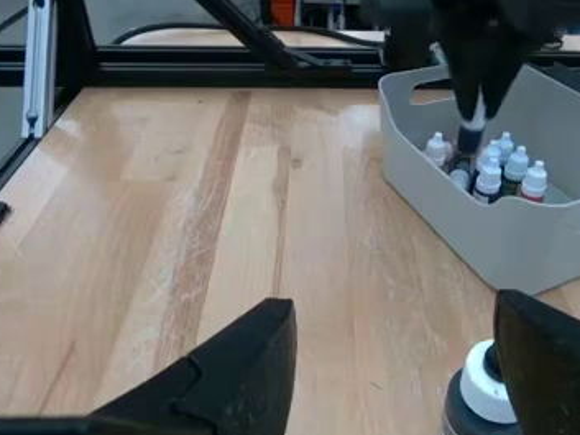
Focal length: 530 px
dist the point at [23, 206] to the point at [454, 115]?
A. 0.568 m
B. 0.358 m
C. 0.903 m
B
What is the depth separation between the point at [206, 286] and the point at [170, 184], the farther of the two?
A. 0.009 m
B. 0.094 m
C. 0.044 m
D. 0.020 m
B
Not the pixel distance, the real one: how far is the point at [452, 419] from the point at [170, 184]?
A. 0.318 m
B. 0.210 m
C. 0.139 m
A
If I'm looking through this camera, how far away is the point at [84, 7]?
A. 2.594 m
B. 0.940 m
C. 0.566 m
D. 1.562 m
C
